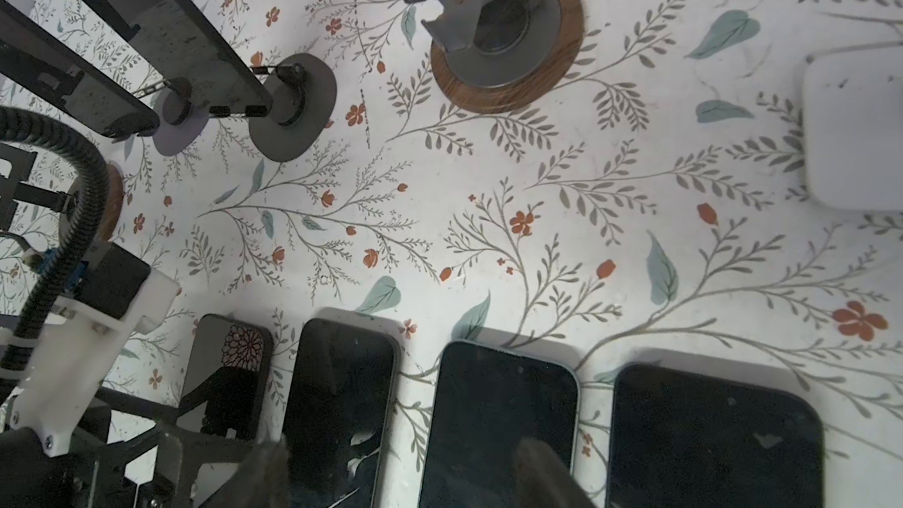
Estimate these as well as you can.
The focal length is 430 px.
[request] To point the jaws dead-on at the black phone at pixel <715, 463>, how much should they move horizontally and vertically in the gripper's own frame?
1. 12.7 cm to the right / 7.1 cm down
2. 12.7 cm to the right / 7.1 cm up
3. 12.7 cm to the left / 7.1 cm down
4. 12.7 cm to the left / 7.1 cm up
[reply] 1
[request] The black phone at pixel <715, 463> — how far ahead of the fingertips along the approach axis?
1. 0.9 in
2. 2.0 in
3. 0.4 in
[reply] 2
